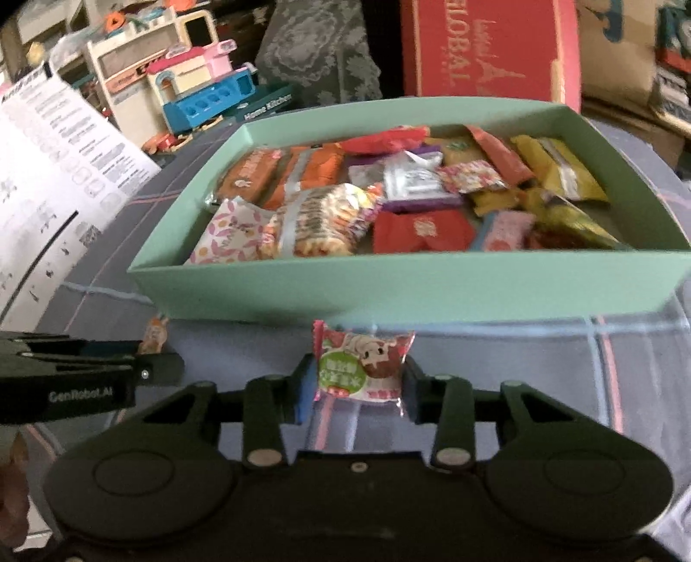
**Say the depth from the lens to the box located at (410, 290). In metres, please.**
0.165 m.

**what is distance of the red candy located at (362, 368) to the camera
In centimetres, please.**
13.8 cm.

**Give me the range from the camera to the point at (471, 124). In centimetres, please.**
30.5 cm.

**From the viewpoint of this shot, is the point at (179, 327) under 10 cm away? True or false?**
False.

